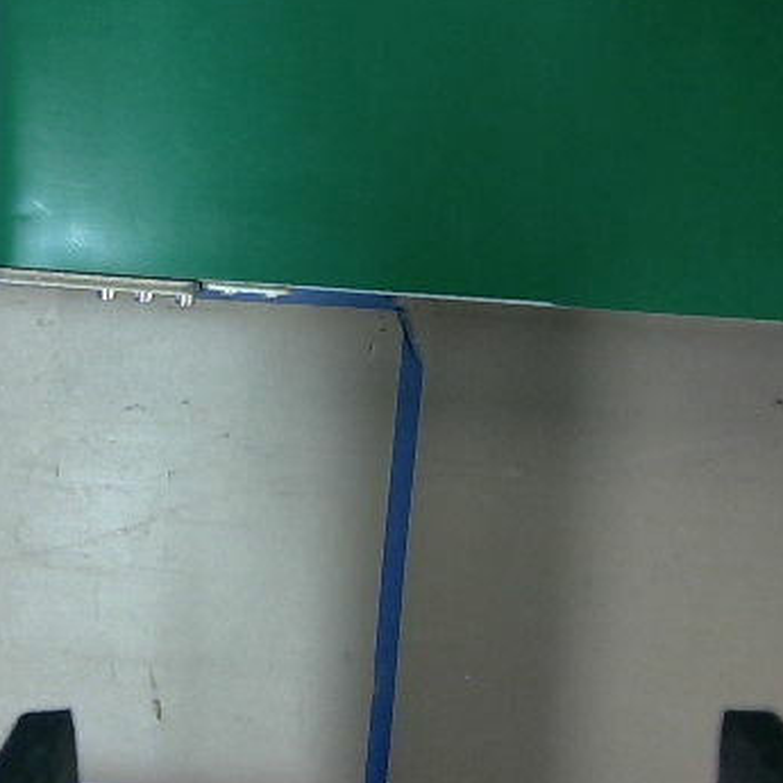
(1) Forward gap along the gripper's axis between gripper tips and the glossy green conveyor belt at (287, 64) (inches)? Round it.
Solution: approx. 9 in
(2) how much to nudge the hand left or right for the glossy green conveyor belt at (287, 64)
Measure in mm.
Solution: left 28 mm
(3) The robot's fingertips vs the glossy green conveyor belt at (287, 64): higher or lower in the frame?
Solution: lower
